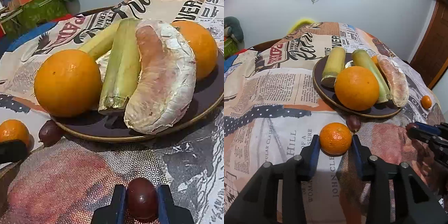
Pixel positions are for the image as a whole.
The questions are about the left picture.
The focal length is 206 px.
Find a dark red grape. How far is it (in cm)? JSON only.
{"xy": [142, 199], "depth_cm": 11.2}
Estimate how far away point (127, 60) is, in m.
0.16
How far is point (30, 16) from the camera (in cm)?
111.5
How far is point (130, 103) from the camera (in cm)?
14.8
